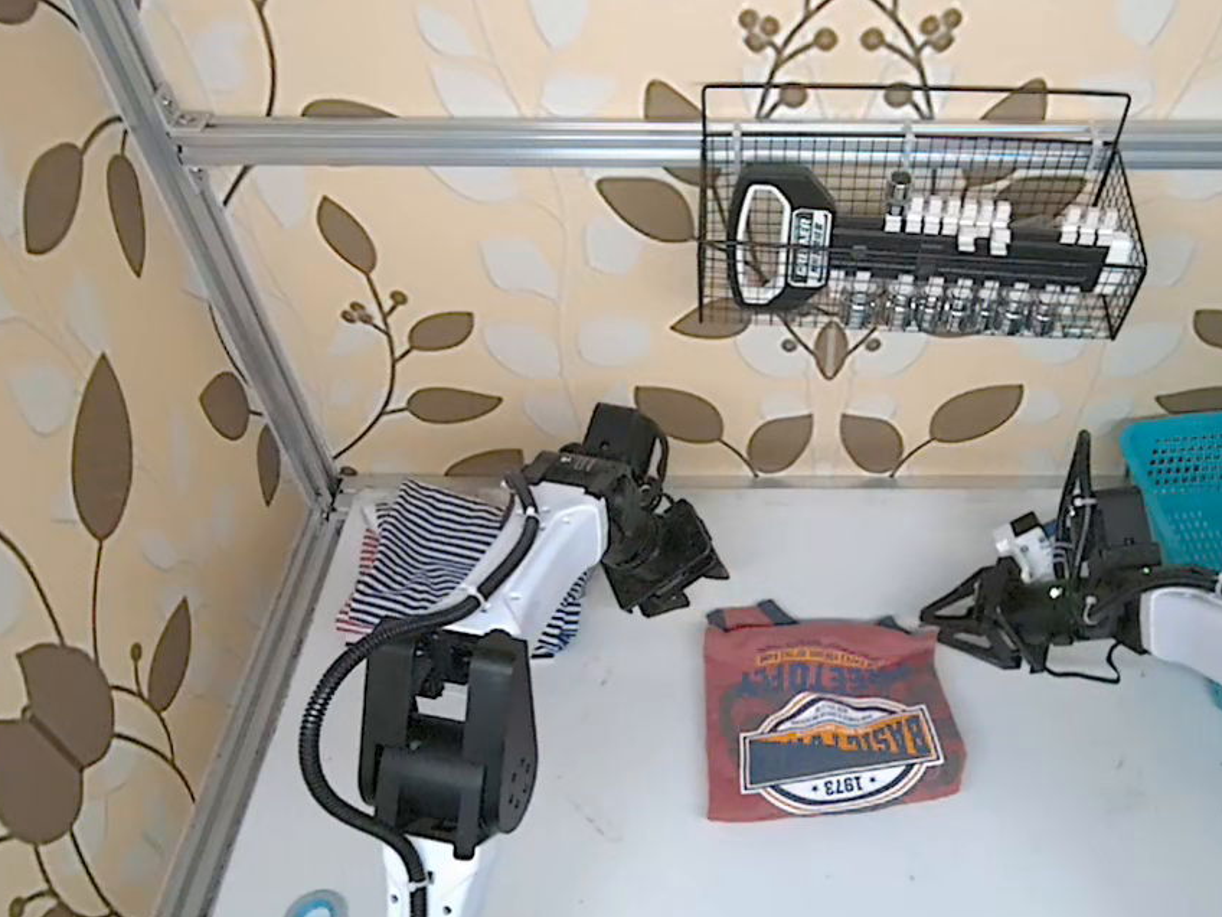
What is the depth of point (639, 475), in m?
0.891
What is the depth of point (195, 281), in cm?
102.6
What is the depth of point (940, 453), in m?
1.232
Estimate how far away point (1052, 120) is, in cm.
93.2
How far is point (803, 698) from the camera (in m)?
0.986
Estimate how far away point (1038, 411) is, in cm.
118.7
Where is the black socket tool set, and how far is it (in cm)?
(930, 263), 84.5 cm
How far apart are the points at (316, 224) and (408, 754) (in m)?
0.631
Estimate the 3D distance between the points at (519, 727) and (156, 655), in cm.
50.6
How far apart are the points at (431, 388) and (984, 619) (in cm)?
65.2
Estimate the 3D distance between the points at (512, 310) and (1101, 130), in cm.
58.9
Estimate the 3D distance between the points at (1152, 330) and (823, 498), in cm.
39.4
